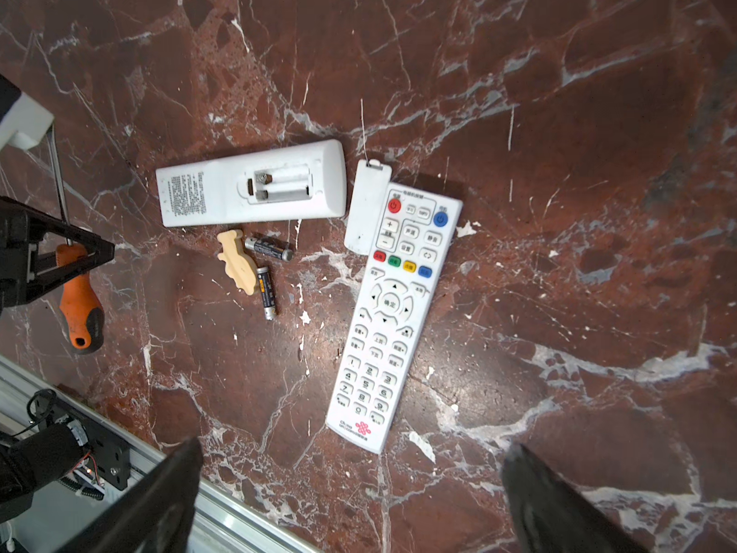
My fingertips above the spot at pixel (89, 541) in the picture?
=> Yep.
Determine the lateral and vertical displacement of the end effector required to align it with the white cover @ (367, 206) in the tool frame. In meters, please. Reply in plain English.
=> The in-plane displacement from the gripper axis to the white cover @ (367, 206) amounts to 0.017 m to the right and 0.031 m up.
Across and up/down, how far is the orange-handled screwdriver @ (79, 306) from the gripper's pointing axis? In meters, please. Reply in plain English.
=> To center the orange-handled screwdriver @ (79, 306) on the tool axis, the gripper moves 0.236 m to the left and 0.058 m down.
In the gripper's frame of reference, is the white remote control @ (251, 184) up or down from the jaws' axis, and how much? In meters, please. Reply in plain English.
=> The up/down move of the end effector in its own frame that lines it up with the white remote control @ (251, 184) is 0.040 m up.
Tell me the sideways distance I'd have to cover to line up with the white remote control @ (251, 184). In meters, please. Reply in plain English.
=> Taken left-right from the claw, the white remote control @ (251, 184) is located 0.071 m to the left.
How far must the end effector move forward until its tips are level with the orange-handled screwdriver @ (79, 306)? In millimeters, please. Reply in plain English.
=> The remaining forward travel before the fingers are even with the orange-handled screwdriver @ (79, 306) is 180 mm.
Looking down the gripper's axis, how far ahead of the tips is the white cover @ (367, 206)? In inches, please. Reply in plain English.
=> Moving straight along its axis, the tool tip reaches the level of the white cover @ (367, 206) after 6.1 in.
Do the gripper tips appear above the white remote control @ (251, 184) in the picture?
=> Nope.
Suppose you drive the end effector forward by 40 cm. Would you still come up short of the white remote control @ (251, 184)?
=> Nope.
